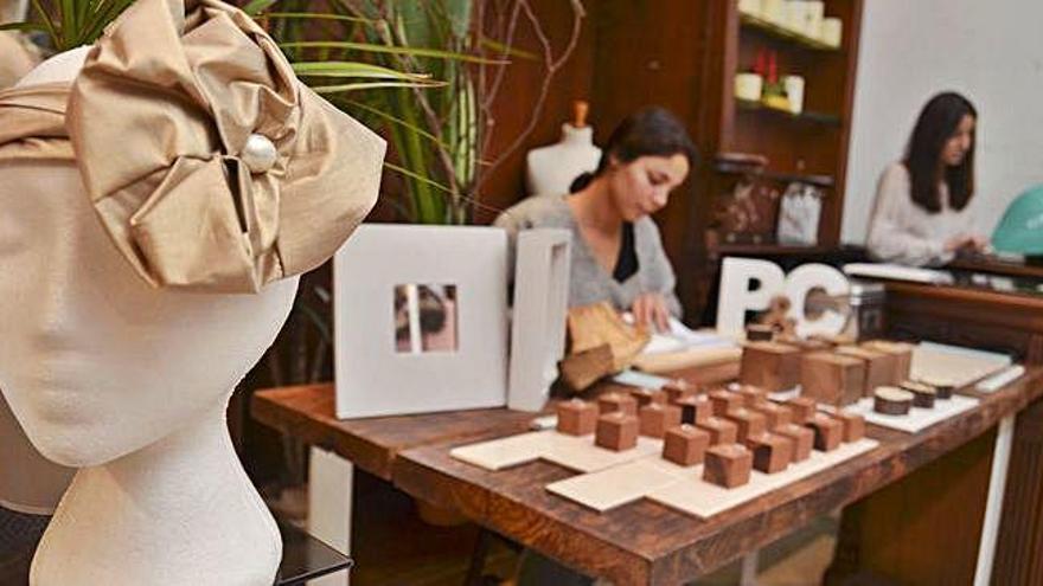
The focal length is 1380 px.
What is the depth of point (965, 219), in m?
4.680
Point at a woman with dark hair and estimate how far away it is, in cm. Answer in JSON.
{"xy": [619, 217], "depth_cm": 347.0}
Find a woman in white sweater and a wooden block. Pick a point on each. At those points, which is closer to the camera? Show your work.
Woman in white sweater: at (929, 190), depth ≈ 476.4 cm
Wooden block: at (832, 378), depth ≈ 287.0 cm
Comparison: 287.0 < 476.4
Answer: wooden block
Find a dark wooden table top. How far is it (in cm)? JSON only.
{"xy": [400, 430], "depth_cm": 260.5}
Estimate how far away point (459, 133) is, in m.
3.003
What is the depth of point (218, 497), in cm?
194.4
